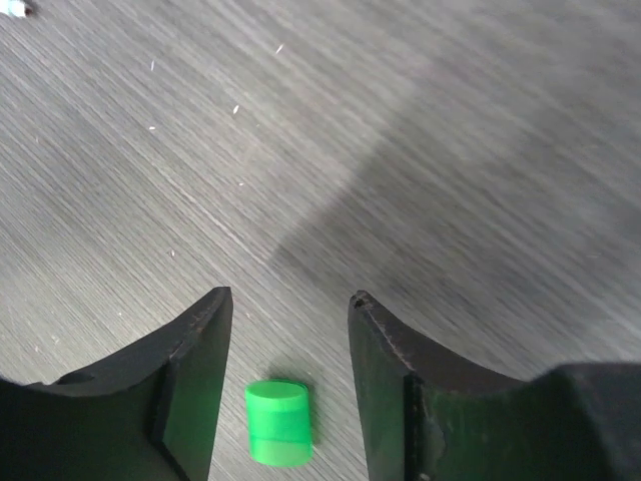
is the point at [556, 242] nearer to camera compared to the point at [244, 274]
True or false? True.
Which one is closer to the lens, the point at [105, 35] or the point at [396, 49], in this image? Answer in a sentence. In the comparison between the point at [105, 35] and the point at [396, 49], the closer to the camera is the point at [396, 49].
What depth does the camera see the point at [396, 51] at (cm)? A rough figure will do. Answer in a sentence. From where the picture was taken, the point at [396, 51] is about 14 cm away.
